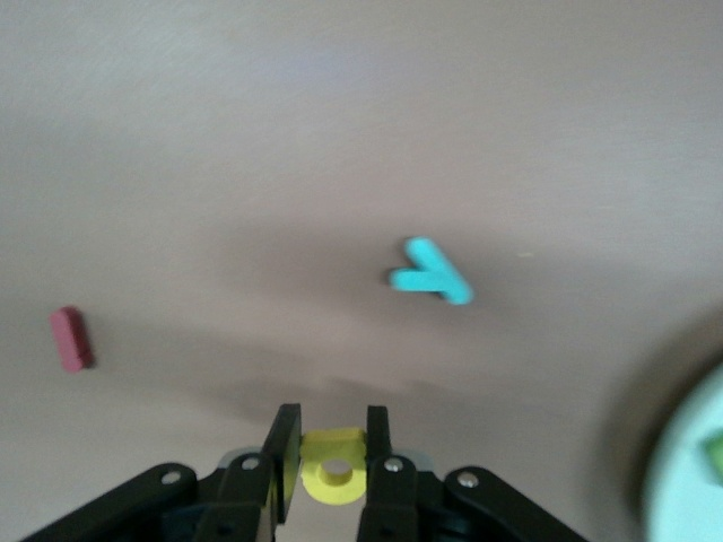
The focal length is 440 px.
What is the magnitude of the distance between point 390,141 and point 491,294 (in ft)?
0.266

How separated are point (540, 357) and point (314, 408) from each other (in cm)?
11.0

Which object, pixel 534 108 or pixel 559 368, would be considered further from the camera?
pixel 559 368

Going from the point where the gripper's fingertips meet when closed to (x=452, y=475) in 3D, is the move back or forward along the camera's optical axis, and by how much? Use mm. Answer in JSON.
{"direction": "back", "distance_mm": 52}

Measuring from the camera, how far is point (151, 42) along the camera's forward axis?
0.546 feet

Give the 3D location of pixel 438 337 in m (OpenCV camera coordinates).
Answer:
(0.034, 0.030, 0.201)

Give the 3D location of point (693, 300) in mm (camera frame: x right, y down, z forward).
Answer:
(155, 13, 204)

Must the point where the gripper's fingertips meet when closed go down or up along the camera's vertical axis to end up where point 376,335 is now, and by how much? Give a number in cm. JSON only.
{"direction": "up", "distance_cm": 3.1}

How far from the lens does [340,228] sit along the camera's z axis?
7.36 inches

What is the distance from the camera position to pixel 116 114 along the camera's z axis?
17.2cm

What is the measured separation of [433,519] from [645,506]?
190 millimetres

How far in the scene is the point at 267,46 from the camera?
0.554 ft

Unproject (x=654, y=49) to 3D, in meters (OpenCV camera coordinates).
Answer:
(0.119, -0.091, 0.177)

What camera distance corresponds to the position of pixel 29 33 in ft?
0.538

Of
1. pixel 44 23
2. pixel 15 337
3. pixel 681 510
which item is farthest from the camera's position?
pixel 681 510

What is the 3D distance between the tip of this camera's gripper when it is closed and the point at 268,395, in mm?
52

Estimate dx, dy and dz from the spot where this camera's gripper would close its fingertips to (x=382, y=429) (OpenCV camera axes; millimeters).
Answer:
(17, -10, -25)

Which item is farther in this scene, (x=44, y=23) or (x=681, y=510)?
(x=681, y=510)

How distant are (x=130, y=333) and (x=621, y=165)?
0.227m

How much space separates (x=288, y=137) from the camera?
17.7 cm

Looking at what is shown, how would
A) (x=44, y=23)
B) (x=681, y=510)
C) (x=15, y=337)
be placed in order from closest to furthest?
1. (x=44, y=23)
2. (x=15, y=337)
3. (x=681, y=510)

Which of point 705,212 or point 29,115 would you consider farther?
point 705,212

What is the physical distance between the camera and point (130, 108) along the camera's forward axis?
172 mm

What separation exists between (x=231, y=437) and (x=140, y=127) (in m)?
0.143

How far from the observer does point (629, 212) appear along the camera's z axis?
0.631 ft

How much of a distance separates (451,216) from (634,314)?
101mm

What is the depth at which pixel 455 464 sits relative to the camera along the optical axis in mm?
218
